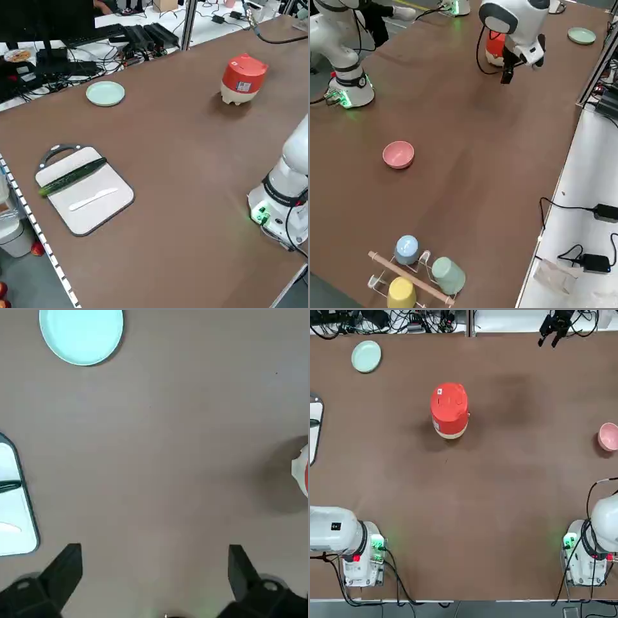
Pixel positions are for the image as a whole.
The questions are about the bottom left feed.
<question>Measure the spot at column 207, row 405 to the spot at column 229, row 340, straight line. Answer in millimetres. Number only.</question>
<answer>151</answer>
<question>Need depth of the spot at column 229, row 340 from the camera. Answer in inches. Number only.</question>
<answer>21.6</answer>
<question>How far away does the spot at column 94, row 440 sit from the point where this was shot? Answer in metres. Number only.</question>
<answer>0.621</answer>
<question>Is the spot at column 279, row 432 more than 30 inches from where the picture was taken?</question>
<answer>No</answer>
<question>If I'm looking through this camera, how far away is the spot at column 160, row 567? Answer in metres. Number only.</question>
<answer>0.670</answer>
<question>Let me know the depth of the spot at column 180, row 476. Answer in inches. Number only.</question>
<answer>24.3</answer>
